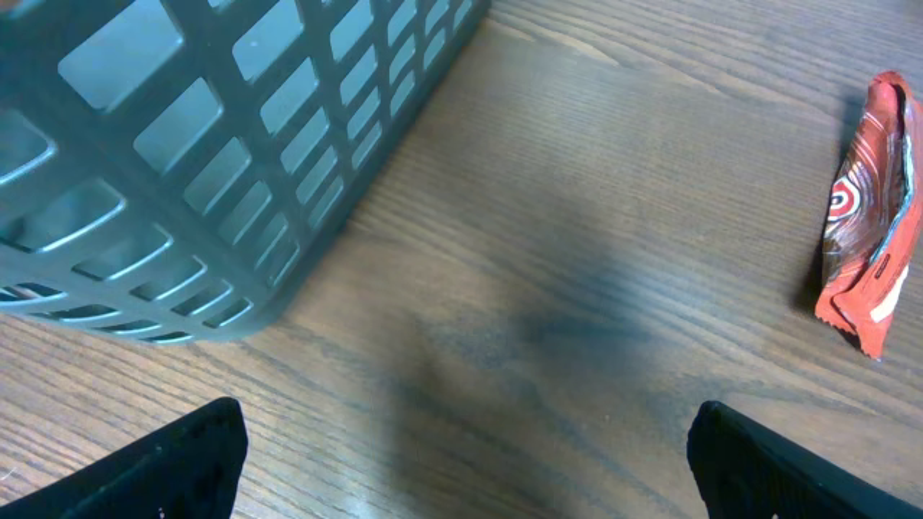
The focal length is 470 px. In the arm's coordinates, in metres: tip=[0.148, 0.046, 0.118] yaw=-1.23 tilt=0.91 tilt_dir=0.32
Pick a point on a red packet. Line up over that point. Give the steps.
Red packet: at (876, 202)
Where the gripper would land: (455, 460)
Offset right in the image ~ 0.216 m
Offset up in the image ~ 0.122 m
Image right, in the arm's axes = (cos(yaw), sin(yaw)) = (cos(-1.23), sin(-1.23)) = (0.334, -0.942)
Image up, in the arm's axes = (-sin(yaw), cos(yaw)) = (0.942, 0.334)
Move = offset right * image right + offset up * image up = 0.216 * (0.334, -0.942) + 0.122 * (0.942, 0.334) = (0.187, -0.163) m
New position = tip + move = (0.148, 0.046) + (0.187, -0.163) = (0.335, -0.117) m
Length of the move = sqrt(0.187**2 + (-0.163)**2) = 0.248 m
Lined up before the move (within 0.02 m)? 0.248 >= 0.02, so no
